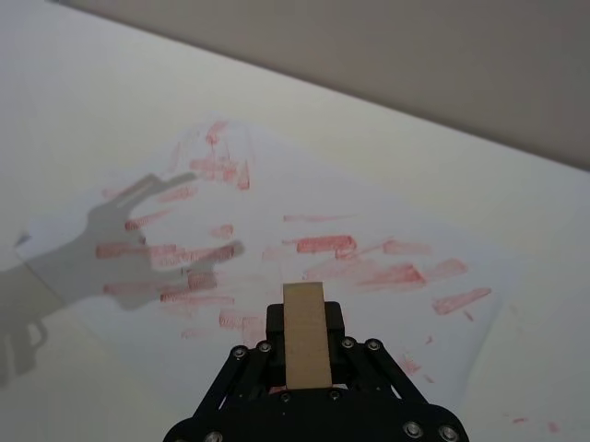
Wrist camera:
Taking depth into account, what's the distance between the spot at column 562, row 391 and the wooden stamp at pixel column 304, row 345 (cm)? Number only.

16.1

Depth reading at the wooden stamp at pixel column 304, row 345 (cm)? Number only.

14.0

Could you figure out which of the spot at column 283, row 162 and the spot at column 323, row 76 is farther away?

spot at column 323, row 76

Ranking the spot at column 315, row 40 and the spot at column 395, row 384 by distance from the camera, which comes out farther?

spot at column 315, row 40

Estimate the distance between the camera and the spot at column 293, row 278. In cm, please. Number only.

24.3

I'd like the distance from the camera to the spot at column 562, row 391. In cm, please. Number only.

19.8

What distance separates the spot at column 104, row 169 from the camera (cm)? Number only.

31.3

